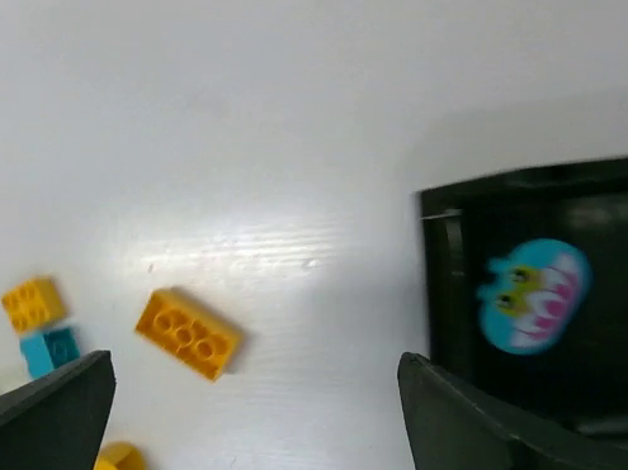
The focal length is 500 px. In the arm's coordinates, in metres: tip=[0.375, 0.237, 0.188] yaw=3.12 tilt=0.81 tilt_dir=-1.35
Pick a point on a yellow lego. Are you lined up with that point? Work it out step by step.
Yellow lego: pixel (176, 323)
Spot straight below the gripper: (332, 306)
Gap right in the image ≈ -0.096 m
Gap up in the image ≈ -0.012 m
Image right, in the arm's axes = (cos(yaw), sin(yaw)) = (cos(3.12), sin(3.12)) = (-1.000, 0.022)
Image up, in the arm's axes = (-sin(yaw), cos(yaw)) = (-0.022, -1.000)
Move = gap right × image right + gap up × image up = -0.096 × (-1.000, 0.022) + (-0.012) × (-0.022, -1.000) = (0.096, 0.010) m
Goal = tip + move = (0.375, 0.237) + (0.096, 0.010) = (0.471, 0.247) m
Length of the move = √(0.096² + 0.010²) = 0.097 m
Lined up (within 0.02 m)? 0.097 ≥ 0.02, so no
